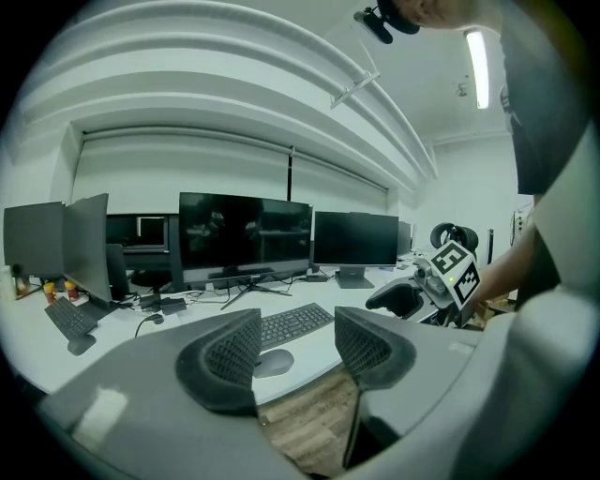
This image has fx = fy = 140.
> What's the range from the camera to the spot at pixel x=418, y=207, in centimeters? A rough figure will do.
231 cm
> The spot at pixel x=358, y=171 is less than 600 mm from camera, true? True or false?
false
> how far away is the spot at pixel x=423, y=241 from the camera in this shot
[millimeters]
2226 mm
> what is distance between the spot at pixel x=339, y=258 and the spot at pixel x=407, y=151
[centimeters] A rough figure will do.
158 cm
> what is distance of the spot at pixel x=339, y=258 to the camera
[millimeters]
818 mm
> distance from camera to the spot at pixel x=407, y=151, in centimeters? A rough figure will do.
125 cm
